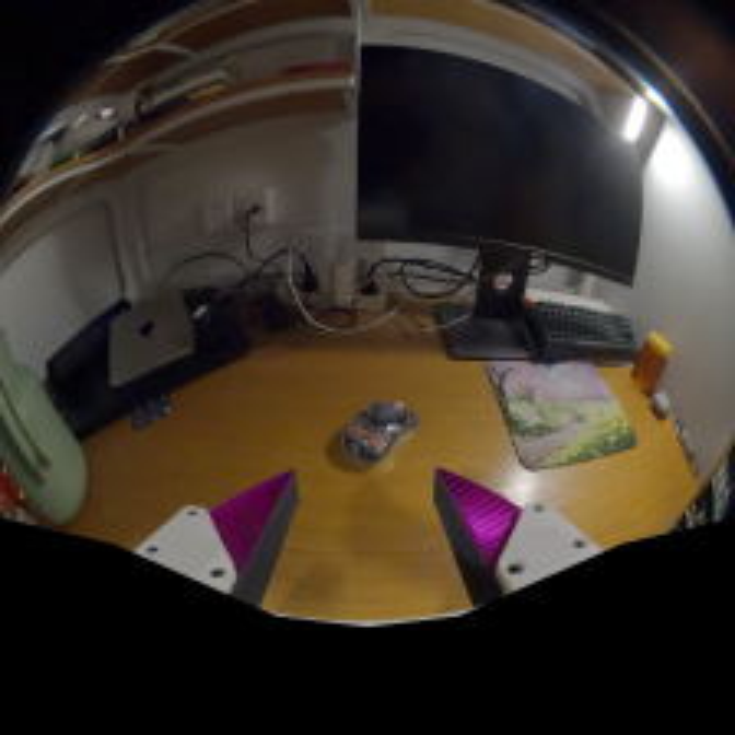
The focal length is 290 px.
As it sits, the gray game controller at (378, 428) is 3.4 centimeters tall.
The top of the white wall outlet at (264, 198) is 25.2 centimeters above the table.
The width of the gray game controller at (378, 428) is 5.2 centimeters.
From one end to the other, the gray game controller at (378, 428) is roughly 8.3 centimeters.
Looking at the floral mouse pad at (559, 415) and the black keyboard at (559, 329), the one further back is the black keyboard.
